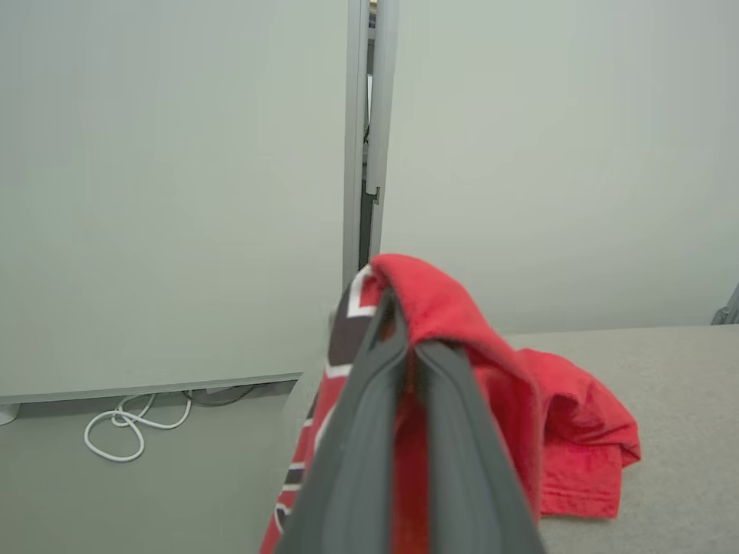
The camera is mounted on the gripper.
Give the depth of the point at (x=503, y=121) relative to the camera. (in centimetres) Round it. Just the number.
64
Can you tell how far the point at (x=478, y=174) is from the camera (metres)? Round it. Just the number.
0.68
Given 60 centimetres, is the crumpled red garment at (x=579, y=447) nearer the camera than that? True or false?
True.
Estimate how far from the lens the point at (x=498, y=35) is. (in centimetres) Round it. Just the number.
58
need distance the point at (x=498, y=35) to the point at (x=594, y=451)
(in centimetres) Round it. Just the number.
61
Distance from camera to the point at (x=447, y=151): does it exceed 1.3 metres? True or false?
False.
